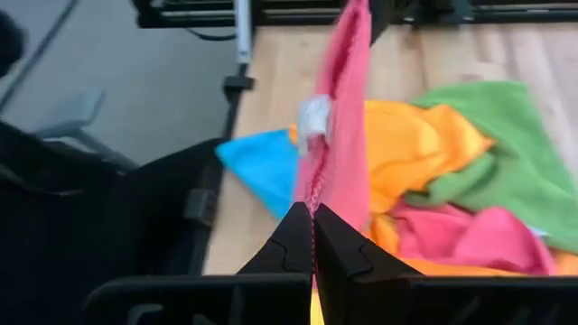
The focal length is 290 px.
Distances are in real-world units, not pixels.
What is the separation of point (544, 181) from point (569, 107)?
19.1 cm

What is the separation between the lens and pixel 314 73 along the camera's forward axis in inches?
22.11

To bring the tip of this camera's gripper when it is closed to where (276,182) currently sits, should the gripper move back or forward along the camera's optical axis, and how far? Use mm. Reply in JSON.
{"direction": "forward", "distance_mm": 326}

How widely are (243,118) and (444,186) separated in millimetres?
340

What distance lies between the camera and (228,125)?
52.8cm

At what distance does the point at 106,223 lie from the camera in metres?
0.62

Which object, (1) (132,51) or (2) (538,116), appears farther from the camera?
(1) (132,51)

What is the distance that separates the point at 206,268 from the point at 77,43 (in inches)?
90.93

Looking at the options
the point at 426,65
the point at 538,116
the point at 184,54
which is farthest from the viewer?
the point at 184,54

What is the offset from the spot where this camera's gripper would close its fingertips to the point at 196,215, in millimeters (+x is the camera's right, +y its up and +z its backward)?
(-132, -51, -290)

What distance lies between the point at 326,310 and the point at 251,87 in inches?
20.43

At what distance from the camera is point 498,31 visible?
0.56 m

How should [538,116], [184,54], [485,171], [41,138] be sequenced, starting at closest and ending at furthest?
[485,171] → [538,116] → [41,138] → [184,54]

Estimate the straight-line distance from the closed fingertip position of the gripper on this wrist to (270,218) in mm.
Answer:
340

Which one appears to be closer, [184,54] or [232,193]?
[232,193]

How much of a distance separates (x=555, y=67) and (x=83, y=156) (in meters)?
1.01

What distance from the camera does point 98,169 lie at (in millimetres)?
706

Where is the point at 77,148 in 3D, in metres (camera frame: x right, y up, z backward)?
(-0.553, 0.042, -0.772)

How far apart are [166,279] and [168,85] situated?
1898 millimetres

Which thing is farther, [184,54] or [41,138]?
[184,54]

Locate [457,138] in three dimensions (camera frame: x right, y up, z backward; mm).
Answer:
(251, 38, -428)

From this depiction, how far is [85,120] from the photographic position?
649mm

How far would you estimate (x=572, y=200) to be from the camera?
390 millimetres

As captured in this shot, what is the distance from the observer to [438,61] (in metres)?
0.54

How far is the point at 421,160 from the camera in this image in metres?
0.42

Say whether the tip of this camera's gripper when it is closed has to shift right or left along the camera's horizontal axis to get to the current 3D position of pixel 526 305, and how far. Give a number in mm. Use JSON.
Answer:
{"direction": "right", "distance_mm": 19}

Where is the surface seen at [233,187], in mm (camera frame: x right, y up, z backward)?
(-84, -37, -472)
